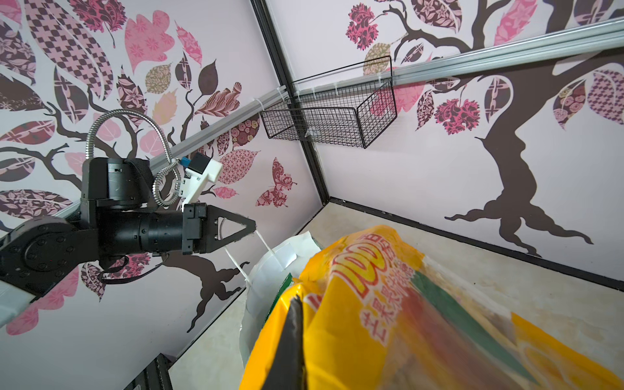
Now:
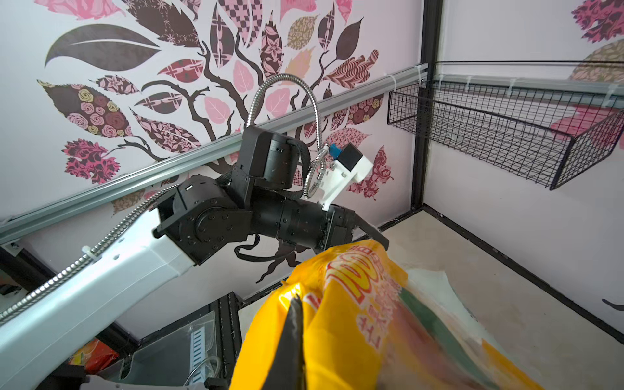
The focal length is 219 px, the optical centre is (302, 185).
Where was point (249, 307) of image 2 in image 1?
[180, 362]
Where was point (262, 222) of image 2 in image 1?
[120, 240]
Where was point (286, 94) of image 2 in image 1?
[161, 133]
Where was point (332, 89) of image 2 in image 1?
[208, 120]
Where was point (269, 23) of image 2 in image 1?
[122, 76]
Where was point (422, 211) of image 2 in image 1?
[329, 203]
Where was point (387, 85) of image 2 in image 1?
[256, 107]
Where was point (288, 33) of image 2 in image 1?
[145, 81]
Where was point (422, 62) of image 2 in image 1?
[281, 85]
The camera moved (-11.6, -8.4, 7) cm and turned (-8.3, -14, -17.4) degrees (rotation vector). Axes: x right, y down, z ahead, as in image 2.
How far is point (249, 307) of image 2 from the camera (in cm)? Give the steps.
In image 1: (180, 362)
Lens distortion: small, but non-square pixels can throw off triangulation
Depth ≈ 64.2 cm
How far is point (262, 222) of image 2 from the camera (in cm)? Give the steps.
In image 1: (120, 240)
Lens distortion: small
With the camera's turn undone = (120, 240) rotated by (8.3, 14, 17.4) degrees = (195, 162)
Parallax in x = 195 − 262 = -67 px
Pixels from centre = 195 − 302 = -107 px
Depth = (focal length × move right − pixels from centre × move ahead) ÷ parallax = (219 × (-11.6) − (-107) × 7) ÷ (-67) = (-2540.4 − (-749)) ÷ (-67) = -1791.4 ÷ (-67) = 26.7 cm
